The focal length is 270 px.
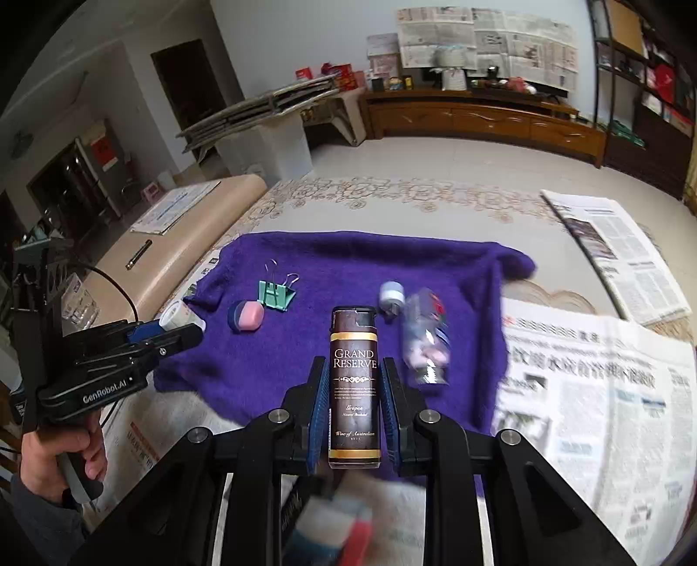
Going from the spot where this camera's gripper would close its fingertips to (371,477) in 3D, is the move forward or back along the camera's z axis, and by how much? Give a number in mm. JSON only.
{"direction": "forward", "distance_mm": 37}

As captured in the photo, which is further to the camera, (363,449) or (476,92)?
(476,92)

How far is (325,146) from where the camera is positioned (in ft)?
6.337

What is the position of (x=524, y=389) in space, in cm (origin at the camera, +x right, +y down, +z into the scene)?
(14.1, 7.7, 18.0)

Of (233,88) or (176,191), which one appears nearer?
(176,191)

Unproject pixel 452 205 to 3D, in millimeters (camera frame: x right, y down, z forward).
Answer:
(145, -134, 358)

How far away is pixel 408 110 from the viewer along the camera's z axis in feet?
5.045

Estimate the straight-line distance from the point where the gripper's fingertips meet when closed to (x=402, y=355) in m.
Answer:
0.104

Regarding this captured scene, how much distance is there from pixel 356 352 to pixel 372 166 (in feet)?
5.250

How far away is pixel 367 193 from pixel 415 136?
5.635 ft

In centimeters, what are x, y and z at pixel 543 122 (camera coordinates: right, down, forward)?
(125.9, -116.3, 115.6)

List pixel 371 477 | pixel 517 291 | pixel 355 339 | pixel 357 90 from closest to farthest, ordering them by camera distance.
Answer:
pixel 355 339, pixel 371 477, pixel 517 291, pixel 357 90

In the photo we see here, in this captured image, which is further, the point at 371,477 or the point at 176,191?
the point at 176,191

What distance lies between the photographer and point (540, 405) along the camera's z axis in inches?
6.57

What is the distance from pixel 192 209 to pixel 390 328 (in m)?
0.493

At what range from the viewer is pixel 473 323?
8.91 inches

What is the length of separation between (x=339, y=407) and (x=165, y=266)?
0.419m

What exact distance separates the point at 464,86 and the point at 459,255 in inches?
71.64

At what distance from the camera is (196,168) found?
2.858 metres

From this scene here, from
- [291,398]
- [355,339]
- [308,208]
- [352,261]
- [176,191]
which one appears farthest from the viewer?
[176,191]

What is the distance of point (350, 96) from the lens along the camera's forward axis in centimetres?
154.5

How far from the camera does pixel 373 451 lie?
0.093 metres

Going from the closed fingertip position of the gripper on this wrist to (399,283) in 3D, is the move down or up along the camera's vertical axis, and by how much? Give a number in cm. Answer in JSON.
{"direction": "up", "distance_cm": 5.1}

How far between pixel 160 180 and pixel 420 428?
4.022m

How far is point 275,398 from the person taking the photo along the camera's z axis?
0.720 feet

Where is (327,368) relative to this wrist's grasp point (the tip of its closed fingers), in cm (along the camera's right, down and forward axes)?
(-1.2, -0.6, -1.7)

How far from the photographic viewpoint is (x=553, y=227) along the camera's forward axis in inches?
11.41
